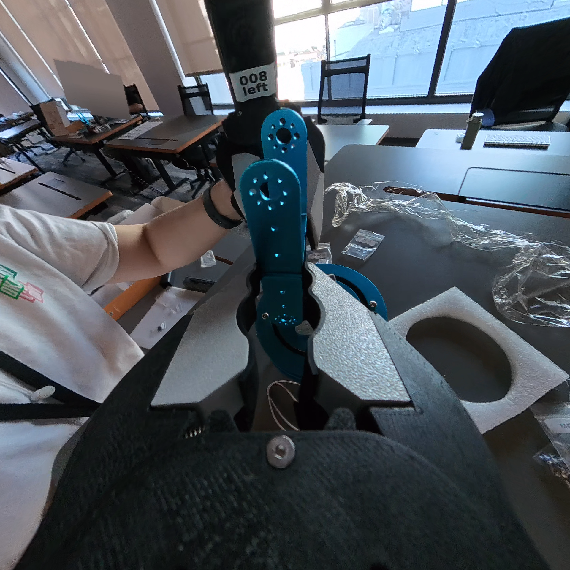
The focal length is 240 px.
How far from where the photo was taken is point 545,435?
196 millimetres

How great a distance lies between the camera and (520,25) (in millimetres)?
2064

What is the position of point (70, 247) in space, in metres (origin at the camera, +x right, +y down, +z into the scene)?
(-0.284, -0.050, 0.316)

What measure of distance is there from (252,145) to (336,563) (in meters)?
0.24

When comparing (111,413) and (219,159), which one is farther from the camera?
(219,159)

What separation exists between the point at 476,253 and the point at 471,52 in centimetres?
334.5

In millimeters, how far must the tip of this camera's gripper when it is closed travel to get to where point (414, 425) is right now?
111

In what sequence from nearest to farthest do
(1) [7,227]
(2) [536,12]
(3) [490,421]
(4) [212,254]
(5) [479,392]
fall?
(3) [490,421], (5) [479,392], (1) [7,227], (4) [212,254], (2) [536,12]

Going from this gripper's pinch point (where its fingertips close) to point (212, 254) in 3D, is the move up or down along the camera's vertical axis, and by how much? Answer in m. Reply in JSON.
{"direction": "up", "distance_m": 0.136}

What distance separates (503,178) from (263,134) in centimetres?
48.1

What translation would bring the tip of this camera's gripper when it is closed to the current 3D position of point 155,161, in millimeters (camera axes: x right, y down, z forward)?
(-1582, -1497, 2775)

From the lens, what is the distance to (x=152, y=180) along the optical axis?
3536 millimetres

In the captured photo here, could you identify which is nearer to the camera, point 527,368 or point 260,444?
point 260,444

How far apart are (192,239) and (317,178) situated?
0.24 m

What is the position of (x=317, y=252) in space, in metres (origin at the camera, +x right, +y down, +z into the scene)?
(0.051, -0.051, 0.374)

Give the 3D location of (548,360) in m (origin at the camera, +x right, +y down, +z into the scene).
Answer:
(0.237, 0.068, 0.215)

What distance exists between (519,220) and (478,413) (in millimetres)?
293

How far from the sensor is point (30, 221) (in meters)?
0.30

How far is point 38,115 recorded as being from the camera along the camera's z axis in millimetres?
3772

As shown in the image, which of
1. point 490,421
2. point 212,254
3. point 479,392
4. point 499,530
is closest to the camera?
point 499,530

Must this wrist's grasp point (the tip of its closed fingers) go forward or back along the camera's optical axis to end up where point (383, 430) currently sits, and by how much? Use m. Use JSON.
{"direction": "back", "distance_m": 0.096}

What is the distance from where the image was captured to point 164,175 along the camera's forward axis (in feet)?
10.07

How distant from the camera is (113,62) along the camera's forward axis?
4.47 metres

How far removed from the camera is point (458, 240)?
334mm

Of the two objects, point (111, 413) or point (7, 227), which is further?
point (7, 227)

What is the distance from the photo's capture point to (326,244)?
0.38 metres

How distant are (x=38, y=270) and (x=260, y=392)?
0.31 metres
